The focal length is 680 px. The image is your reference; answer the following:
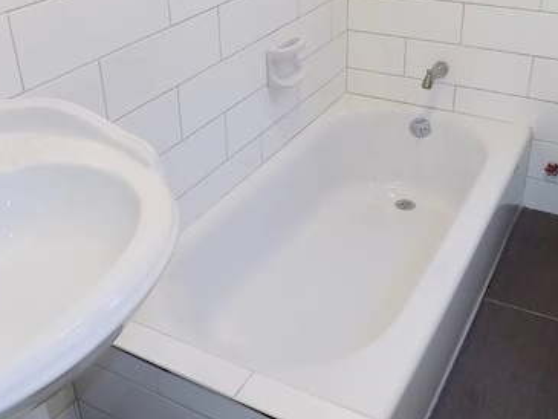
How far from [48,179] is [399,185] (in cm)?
165

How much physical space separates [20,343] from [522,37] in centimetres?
197

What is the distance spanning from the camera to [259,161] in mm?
2094

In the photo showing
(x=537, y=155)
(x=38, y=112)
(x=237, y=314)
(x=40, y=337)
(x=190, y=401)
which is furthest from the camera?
(x=537, y=155)

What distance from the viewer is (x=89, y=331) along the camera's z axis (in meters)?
0.74

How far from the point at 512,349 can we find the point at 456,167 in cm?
73

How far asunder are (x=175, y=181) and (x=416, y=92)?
114cm

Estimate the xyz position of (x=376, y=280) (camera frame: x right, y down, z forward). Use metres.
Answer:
(0.30, 0.21, 2.07)

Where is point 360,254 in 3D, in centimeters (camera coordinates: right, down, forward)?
(26, 14, 219)

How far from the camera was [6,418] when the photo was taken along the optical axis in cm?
71

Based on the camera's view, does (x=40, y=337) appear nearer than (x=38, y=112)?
Yes

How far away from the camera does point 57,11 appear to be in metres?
1.28

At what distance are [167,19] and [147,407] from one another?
34.3 inches

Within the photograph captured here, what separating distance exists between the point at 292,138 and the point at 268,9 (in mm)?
477

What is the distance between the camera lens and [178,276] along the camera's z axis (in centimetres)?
171

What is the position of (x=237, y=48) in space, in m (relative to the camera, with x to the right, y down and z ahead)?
(-0.11, -0.44, 1.84)

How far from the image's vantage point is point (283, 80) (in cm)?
205

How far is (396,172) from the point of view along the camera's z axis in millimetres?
2524

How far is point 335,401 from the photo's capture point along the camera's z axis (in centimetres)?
128

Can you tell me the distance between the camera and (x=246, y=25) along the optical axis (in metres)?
1.85

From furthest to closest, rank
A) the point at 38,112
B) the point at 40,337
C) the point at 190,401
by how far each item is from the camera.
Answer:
the point at 190,401 → the point at 38,112 → the point at 40,337

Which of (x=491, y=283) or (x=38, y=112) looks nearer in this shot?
(x=38, y=112)
